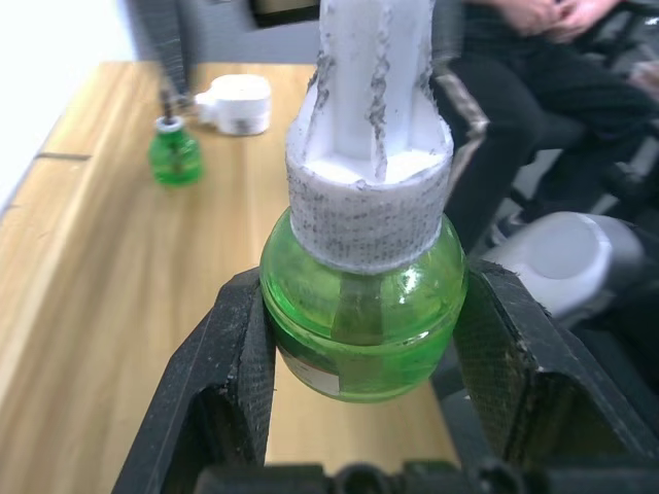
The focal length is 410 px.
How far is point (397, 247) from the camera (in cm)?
6.1
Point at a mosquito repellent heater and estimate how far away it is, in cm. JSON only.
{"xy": [235, 103], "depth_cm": 39.6}
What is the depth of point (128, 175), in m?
0.36
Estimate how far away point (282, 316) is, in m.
0.07
